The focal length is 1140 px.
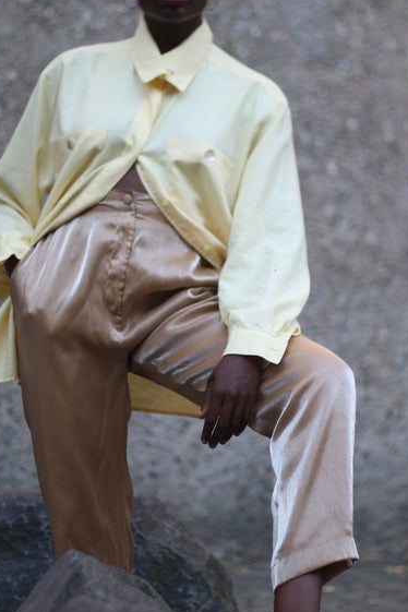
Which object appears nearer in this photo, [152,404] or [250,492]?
[152,404]

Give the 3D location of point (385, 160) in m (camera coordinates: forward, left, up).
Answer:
(5.19, -0.83, 0.66)

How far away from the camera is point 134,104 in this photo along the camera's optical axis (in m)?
2.76

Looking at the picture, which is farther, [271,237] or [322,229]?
[322,229]

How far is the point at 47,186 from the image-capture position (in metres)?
2.96

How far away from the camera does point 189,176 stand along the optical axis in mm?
2692

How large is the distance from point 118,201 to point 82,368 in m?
0.40

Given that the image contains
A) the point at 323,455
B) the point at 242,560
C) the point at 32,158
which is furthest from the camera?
the point at 242,560

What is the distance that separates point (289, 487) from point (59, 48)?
3.19 meters

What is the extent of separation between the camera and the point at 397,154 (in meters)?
5.20

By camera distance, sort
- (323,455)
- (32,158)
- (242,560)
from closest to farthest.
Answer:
(323,455) → (32,158) → (242,560)

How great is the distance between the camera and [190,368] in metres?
2.56

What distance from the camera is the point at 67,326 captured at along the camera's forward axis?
2616mm

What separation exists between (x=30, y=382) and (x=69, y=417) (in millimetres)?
124

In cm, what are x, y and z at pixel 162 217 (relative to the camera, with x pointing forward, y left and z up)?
(269, 10, 21)

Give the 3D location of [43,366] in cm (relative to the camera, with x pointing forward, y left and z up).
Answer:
(265, 37, -14)

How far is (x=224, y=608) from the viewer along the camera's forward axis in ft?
11.3

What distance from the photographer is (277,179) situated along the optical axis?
2679 millimetres

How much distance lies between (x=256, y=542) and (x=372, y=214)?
1.57 metres

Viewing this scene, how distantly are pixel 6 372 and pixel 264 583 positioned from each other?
2258 mm

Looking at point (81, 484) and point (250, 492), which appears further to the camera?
point (250, 492)

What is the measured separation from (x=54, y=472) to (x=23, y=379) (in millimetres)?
235

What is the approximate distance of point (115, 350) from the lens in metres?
2.65
